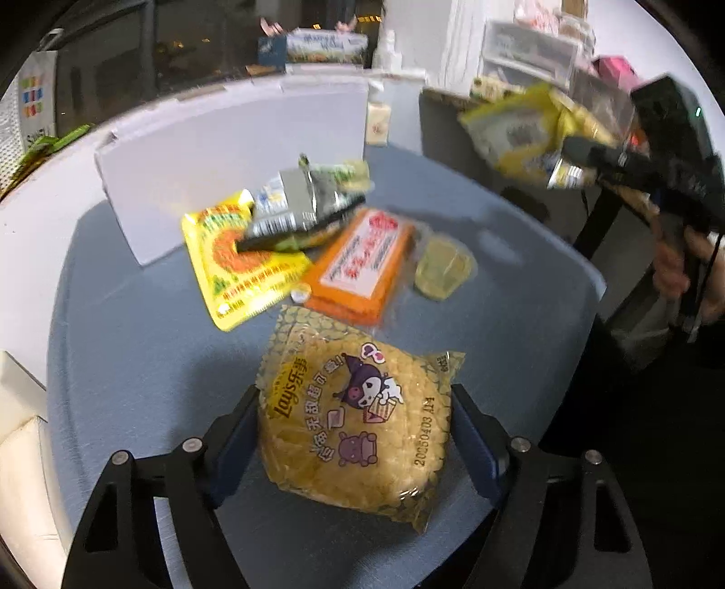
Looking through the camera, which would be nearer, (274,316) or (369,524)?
(369,524)

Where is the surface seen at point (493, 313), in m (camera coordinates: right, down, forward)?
(0.109, 0.000, 0.206)

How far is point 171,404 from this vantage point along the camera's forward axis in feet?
0.447

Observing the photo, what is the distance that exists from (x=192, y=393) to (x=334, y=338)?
10.4cm

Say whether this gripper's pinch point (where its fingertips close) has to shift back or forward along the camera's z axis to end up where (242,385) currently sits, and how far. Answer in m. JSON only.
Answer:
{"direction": "forward", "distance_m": 0.021}

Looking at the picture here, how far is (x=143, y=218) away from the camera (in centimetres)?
18.0

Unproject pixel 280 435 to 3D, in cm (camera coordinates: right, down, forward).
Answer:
(-2.7, 4.2, 8.8)

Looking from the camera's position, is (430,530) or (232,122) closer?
(430,530)

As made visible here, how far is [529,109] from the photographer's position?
3.94 inches

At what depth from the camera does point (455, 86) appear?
0.595 meters

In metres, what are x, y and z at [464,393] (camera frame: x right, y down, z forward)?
(0.041, 0.031, 0.099)

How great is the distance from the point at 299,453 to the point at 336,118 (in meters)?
0.313

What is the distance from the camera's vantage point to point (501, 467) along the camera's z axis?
63 millimetres

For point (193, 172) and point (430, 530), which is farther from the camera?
point (193, 172)

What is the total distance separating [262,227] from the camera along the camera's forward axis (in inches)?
7.46

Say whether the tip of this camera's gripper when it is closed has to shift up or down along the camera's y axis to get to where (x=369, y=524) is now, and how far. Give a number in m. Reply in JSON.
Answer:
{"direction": "down", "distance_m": 0.070}

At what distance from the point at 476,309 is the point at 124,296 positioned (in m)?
0.301

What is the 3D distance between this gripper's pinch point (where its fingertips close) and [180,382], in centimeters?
11.3

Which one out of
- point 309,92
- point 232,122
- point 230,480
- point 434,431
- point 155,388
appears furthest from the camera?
point 309,92

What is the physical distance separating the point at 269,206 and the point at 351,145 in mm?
174

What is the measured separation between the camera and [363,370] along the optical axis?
0.100 metres

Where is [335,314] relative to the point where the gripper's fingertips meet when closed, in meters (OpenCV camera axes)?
(-0.015, -0.034, 0.052)

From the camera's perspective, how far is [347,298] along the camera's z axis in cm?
18.1

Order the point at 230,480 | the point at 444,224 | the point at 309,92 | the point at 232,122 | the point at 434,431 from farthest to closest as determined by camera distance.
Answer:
the point at 444,224 → the point at 309,92 → the point at 232,122 → the point at 434,431 → the point at 230,480

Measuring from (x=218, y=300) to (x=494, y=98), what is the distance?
0.849 meters

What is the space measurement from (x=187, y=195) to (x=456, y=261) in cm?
23.6

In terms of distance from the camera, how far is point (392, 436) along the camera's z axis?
0.288ft
